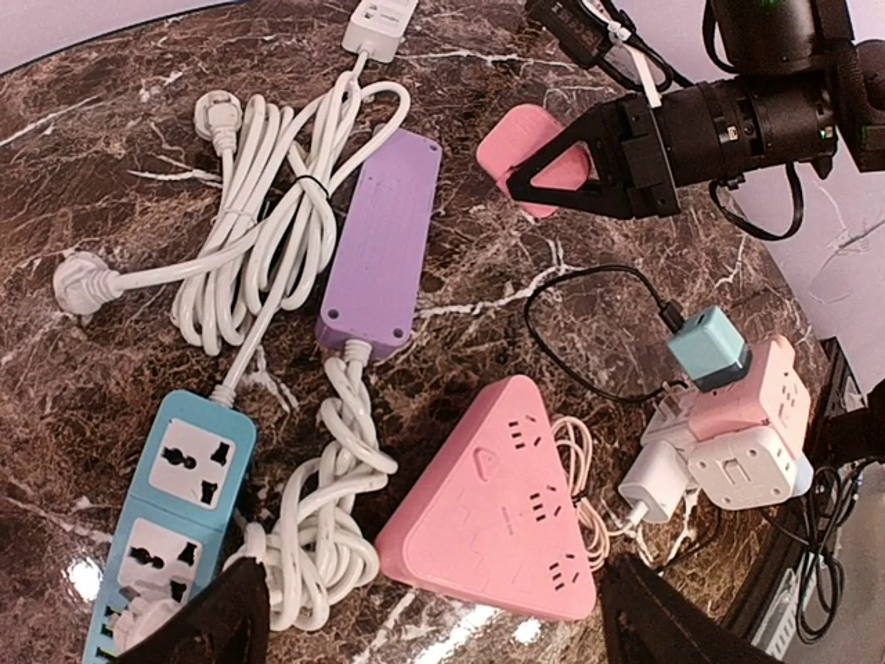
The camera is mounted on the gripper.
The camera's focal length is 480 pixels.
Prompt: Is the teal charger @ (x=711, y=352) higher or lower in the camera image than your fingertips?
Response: Higher

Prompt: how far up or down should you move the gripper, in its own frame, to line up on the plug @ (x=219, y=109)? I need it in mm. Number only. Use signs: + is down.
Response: -111

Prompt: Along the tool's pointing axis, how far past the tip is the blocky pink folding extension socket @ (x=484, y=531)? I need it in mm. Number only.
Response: 97

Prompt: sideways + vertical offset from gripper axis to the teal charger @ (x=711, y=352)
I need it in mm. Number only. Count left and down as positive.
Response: -170, +28

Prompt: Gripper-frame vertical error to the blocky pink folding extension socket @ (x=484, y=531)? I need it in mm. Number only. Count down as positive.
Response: +89

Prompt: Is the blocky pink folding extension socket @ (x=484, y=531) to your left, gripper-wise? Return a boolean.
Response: False

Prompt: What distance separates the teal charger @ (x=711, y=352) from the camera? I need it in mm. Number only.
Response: 258

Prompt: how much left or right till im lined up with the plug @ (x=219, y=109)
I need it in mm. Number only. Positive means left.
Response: +133

